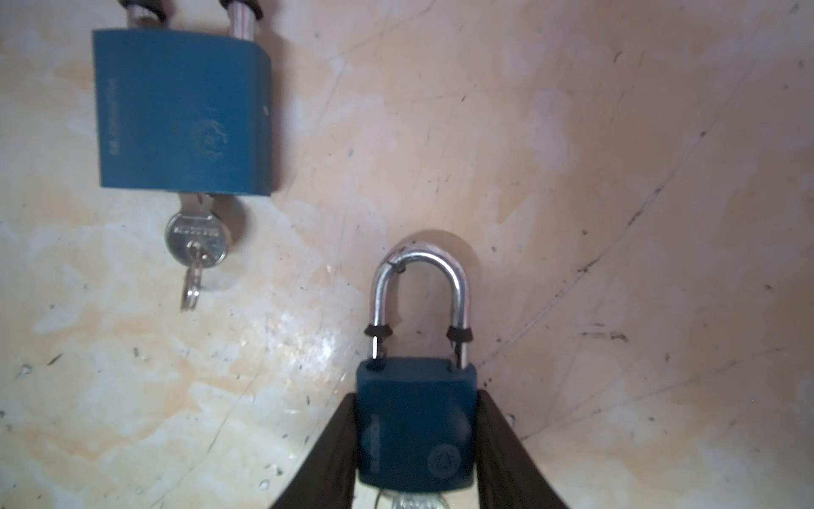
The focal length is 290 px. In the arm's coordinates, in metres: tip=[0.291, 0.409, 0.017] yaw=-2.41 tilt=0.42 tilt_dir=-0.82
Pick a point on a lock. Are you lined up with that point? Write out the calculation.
Lock: at (416, 395)
Spot straight below the gripper: (409, 411)
Offset right in the image ≈ 0.002 m
Offset up in the image ≈ 0.011 m
Image right, in the arm's axes = (cos(yaw), sin(yaw)) = (cos(-2.41), sin(-2.41)) = (-0.744, -0.668)
Image up, in the arm's axes = (-sin(yaw), cos(yaw)) = (0.668, -0.744)
Move = offset right × image right + offset up × image up = 0.002 × (-0.744, -0.668) + 0.011 × (0.668, -0.744) = (0.006, -0.010) m
New position = tip + move = (0.291, 0.409) + (0.006, -0.010) = (0.297, 0.399) m
Length of the move = √(0.006² + (-0.010)²) = 0.012 m
Lined up (within 0.02 m)? 0.012 < 0.02, so yes
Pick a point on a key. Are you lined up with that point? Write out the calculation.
Key: at (196, 236)
Spot straight below the gripper: (409, 411)
Offset right in the image ≈ -0.065 m
Offset up in the image ≈ 0.054 m
Image right, in the arm's axes = (cos(yaw), sin(yaw)) = (cos(-2.41), sin(-2.41)) = (-0.744, -0.668)
Image up, in the arm's axes = (-sin(yaw), cos(yaw)) = (0.668, -0.744)
Move = offset right × image right + offset up × image up = -0.065 × (-0.744, -0.668) + 0.054 × (0.668, -0.744) = (0.084, 0.003) m
New position = tip + move = (0.291, 0.409) + (0.084, 0.003) = (0.375, 0.412) m
Length of the move = √(0.084² + 0.003²) = 0.084 m
Lined up (within 0.02 m)? 0.084 ≥ 0.02, so no
